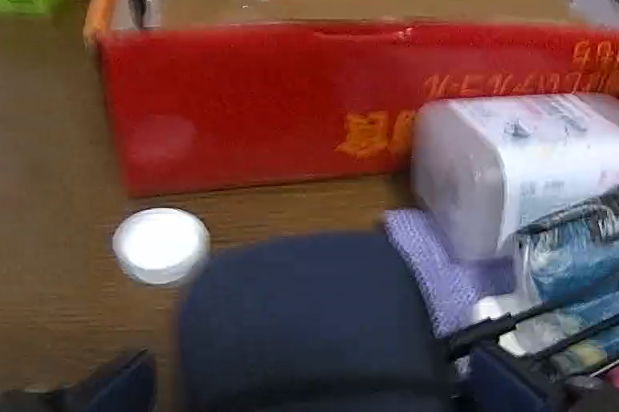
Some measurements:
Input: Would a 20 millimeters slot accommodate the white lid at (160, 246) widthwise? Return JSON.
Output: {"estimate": false}
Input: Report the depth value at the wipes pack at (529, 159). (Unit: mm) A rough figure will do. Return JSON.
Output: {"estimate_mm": 179}
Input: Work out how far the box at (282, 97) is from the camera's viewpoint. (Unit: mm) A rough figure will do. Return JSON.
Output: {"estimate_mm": 216}
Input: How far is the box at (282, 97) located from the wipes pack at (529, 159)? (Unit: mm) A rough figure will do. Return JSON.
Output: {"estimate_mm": 91}
